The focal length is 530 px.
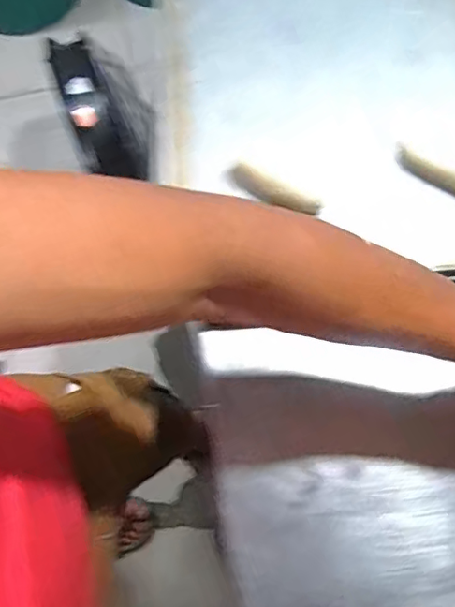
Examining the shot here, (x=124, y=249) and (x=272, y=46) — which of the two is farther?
(x=272, y=46)

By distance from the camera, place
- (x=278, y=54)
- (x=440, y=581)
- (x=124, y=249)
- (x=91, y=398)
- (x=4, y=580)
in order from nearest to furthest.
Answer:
(x=124, y=249)
(x=4, y=580)
(x=440, y=581)
(x=278, y=54)
(x=91, y=398)

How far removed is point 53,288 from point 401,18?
49.8 centimetres

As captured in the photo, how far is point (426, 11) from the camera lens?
20.37 inches

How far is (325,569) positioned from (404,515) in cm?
8.5

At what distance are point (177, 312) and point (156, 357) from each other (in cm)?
95.5

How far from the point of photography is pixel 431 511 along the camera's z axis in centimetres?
49.0

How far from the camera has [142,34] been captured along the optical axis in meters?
1.604

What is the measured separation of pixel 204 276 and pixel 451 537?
377 millimetres

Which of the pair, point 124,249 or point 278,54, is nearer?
point 124,249

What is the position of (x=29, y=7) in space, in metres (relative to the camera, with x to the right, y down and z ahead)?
(-0.585, -0.876, 1.538)

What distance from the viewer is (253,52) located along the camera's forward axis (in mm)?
526

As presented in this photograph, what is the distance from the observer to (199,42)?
520mm

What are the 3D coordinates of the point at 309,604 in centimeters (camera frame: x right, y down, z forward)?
(7.0, 25.2, 47.4)

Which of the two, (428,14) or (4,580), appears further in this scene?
(428,14)

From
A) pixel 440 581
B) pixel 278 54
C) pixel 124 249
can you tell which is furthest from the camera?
pixel 278 54

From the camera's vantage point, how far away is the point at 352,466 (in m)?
0.501

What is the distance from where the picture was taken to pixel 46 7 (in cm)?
154.7

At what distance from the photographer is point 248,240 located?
27.2 centimetres

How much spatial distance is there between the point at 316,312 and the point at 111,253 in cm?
13.0

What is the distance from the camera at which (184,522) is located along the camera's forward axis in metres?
1.225

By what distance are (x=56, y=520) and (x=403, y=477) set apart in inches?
11.75

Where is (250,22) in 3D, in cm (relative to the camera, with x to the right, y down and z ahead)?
(2.4, -29.3, 52.9)
